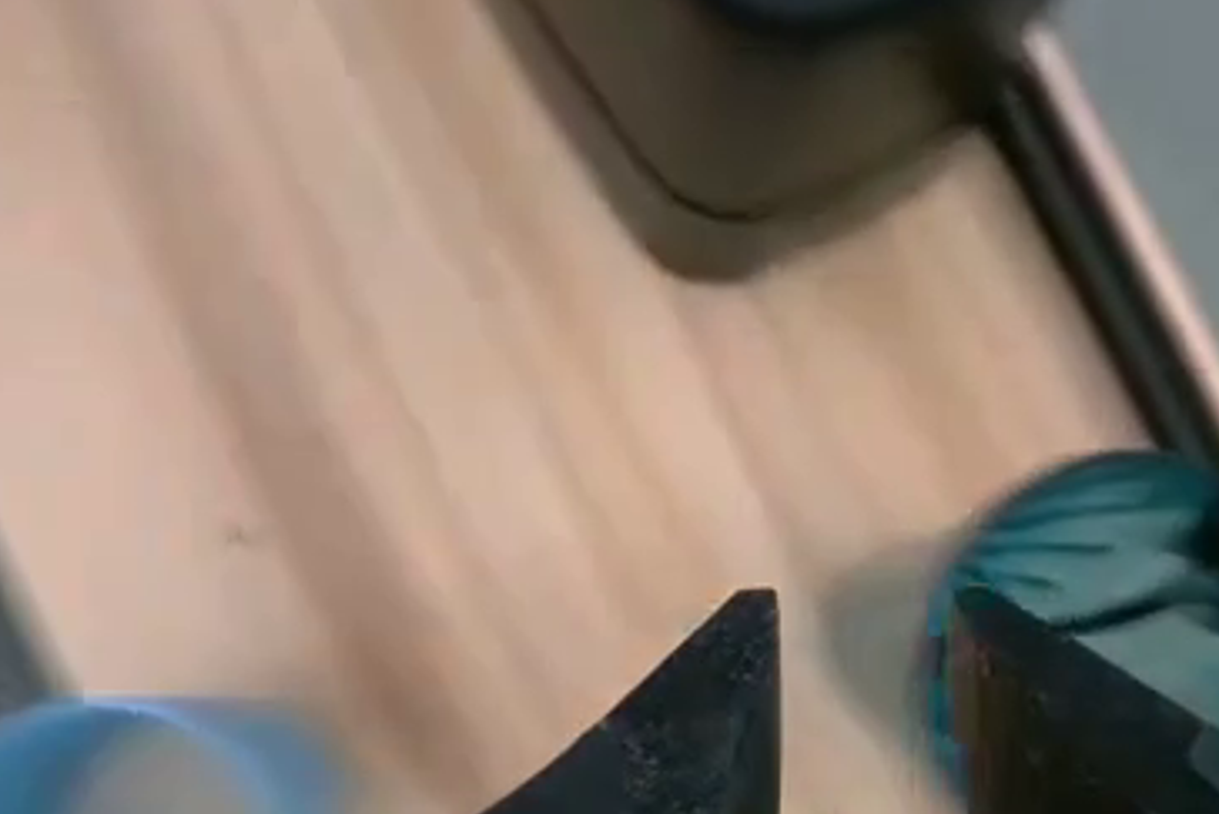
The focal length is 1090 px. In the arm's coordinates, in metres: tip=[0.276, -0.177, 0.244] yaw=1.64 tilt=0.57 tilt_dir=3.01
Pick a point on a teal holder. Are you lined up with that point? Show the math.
Teal holder: pixel (1150, 587)
Where the gripper would land: (703, 652)
Gap right in the image ≈ 0.082 m
Gap up in the image ≈ 0.012 m
Image right, in the arm's axes = (cos(yaw), sin(yaw)) = (cos(1.64), sin(1.64)) = (-0.069, 0.998)
Image up, in the arm's axes = (-sin(yaw), cos(yaw)) = (-0.998, -0.069)
Move = gap right × image right + gap up × image up = 0.082 × (-0.069, 0.998) + 0.012 × (-0.998, -0.069) = (-0.018, 0.081) m
Target = tip + move = (0.276, -0.177) + (-0.018, 0.081) = (0.258, -0.096) m
Length of the move = √((-0.018)² + 0.081²) = 0.083 m
Lined up (within 0.02 m)? 0.083 ≥ 0.02, so no
